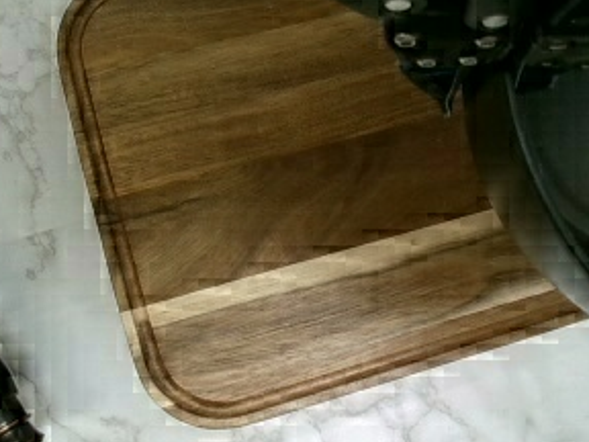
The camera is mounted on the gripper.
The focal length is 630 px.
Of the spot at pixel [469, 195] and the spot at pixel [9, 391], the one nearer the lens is the spot at pixel [9, 391].
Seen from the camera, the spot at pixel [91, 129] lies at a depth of 42.3 cm.
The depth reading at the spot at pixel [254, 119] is 43.0 cm.
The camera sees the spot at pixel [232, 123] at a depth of 42.8 cm.
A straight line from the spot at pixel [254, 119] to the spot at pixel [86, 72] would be 11.2 cm long.
